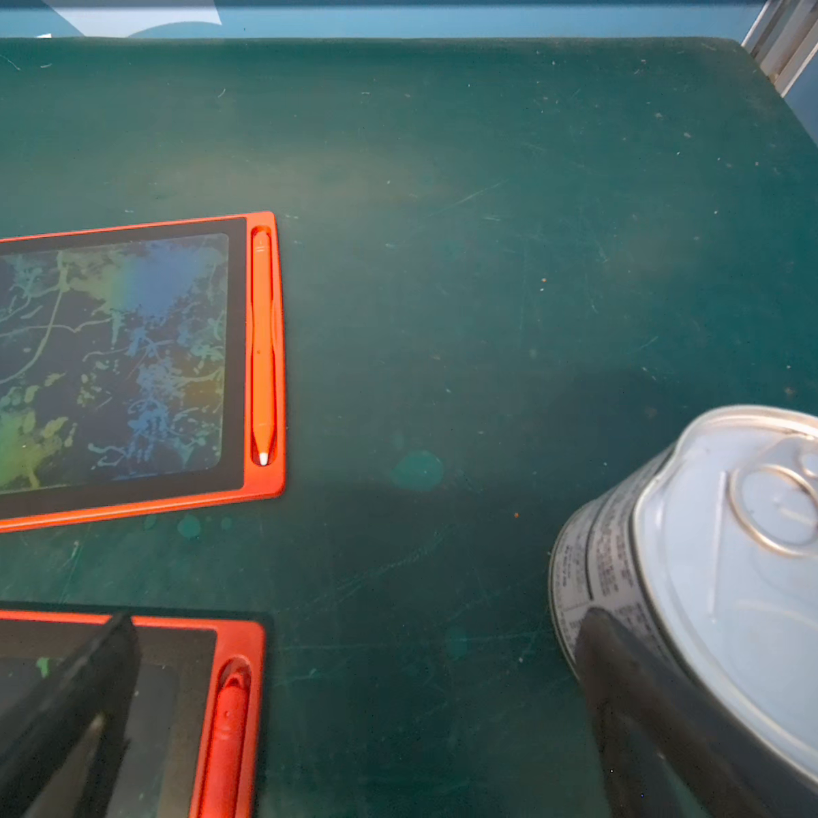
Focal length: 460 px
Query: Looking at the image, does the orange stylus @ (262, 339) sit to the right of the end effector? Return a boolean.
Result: False
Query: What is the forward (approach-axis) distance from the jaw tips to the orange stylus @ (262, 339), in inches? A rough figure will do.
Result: 5
